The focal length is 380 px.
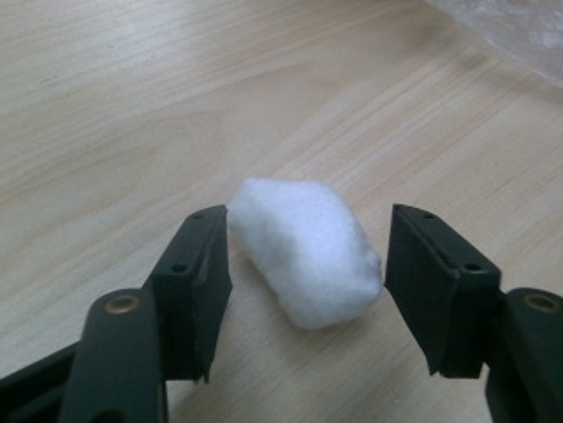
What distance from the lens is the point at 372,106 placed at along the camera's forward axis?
0.163 m

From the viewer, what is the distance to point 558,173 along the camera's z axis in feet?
0.530

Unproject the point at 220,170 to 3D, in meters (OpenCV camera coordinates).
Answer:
(-0.022, -0.015, 0.138)

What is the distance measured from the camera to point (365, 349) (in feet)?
0.382

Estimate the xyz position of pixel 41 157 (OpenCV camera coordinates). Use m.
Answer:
(-0.083, -0.019, 0.129)

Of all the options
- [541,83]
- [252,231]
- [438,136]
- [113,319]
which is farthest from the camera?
[541,83]

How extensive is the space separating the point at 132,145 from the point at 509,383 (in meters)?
0.128

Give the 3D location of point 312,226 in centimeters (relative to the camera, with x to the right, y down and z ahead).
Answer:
(0.8, 0.4, 10.2)

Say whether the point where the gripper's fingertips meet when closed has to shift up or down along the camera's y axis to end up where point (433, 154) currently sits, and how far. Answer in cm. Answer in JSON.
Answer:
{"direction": "up", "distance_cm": 3.1}

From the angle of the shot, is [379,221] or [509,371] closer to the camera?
[509,371]

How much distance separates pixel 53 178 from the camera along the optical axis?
0.126 m

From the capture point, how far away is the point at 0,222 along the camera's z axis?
0.117 metres

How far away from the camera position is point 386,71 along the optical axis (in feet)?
0.572

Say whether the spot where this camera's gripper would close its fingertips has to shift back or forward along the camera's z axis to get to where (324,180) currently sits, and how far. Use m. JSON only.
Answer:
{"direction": "forward", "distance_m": 0.029}

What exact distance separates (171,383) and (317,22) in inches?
6.54

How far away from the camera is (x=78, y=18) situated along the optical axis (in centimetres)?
16.1

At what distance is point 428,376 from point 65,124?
0.149 metres

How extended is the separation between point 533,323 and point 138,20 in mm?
179

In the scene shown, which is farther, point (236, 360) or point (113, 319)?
point (236, 360)

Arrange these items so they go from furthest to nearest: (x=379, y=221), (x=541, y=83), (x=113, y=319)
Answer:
(x=541, y=83)
(x=379, y=221)
(x=113, y=319)

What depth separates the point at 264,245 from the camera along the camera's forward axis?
10.7 cm

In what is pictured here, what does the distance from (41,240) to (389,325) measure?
0.112 metres

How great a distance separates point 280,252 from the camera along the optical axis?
0.339 ft

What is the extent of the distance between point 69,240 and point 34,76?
0.072 meters

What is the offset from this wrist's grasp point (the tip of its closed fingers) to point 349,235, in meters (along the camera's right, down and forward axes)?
(0.011, -0.001, -0.011)

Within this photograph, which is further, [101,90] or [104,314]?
[101,90]

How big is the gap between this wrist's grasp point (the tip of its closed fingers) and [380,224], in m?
0.037
